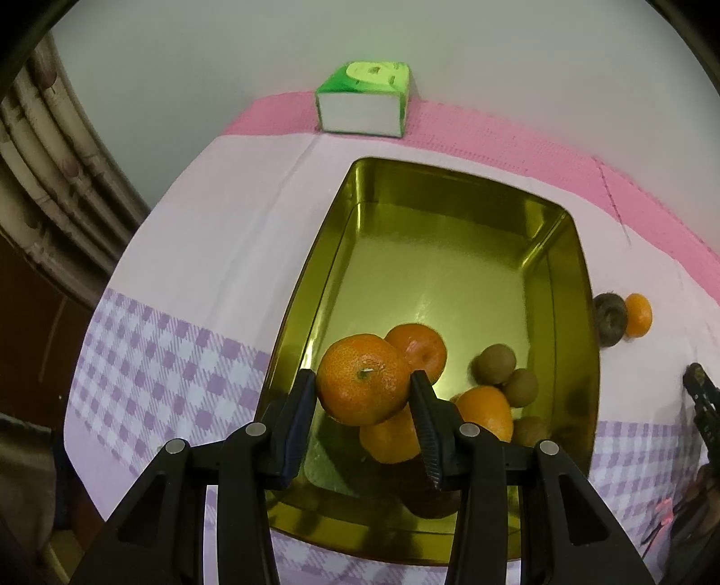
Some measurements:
measured depth of pixel column 224, row 206 (mm) = 231
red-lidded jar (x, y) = no red-lidded jar visible
cloth-covered desk position in the image = column 216, row 216
depth of pixel column 233, row 243 (mm) = 210
distance camera to the gold tin at column 455, row 188 (mm) = 185
